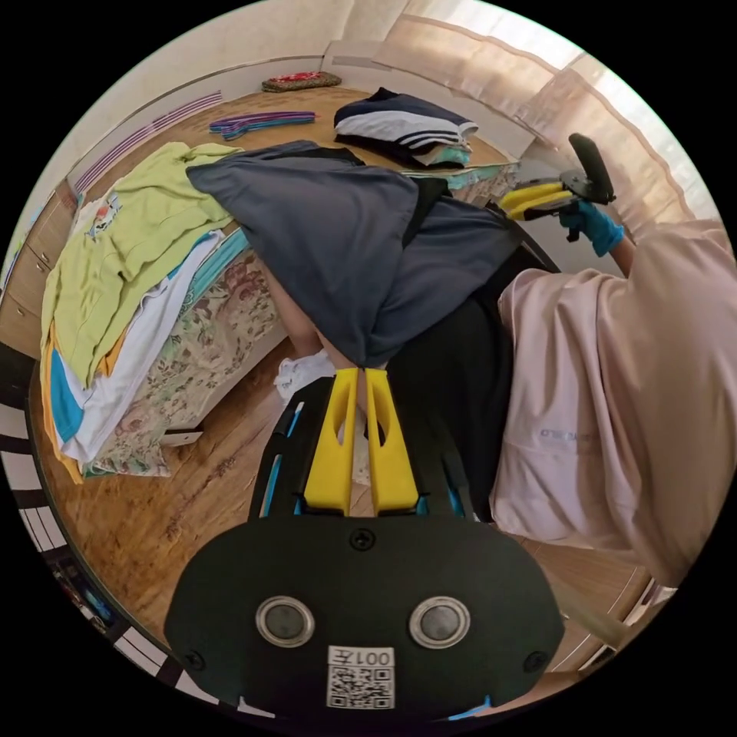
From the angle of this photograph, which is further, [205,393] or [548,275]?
[205,393]

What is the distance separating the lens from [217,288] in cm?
27.5

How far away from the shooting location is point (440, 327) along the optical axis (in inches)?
7.74

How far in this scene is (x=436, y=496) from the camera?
61 mm

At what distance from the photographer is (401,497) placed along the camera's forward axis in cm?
6.2

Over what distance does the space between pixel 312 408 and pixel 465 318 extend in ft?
0.572

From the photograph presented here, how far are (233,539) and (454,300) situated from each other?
0.232m

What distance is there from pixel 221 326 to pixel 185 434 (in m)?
0.494

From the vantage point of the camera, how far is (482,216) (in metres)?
0.232

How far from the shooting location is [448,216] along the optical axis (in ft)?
0.767

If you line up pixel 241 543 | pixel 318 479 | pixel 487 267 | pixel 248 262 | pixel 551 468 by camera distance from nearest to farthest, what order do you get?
pixel 241 543, pixel 318 479, pixel 551 468, pixel 487 267, pixel 248 262

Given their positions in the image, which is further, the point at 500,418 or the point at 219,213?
the point at 219,213

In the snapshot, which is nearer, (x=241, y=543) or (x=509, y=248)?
(x=241, y=543)

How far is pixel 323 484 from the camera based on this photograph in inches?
2.57

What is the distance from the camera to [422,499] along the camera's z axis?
6.3 centimetres

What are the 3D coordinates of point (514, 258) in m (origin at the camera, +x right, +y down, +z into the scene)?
(0.203, -0.163, 0.240)

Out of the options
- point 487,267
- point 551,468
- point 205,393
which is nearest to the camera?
point 551,468

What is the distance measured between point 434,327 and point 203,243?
1.135 ft

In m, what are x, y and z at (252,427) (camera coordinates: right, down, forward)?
(-0.431, 0.195, 0.697)

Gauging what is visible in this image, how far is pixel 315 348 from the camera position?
400 mm

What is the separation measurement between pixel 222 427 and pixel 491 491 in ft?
2.767

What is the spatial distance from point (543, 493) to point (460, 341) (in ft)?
0.498

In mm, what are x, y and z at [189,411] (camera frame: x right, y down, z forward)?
(-433, 91, 396)
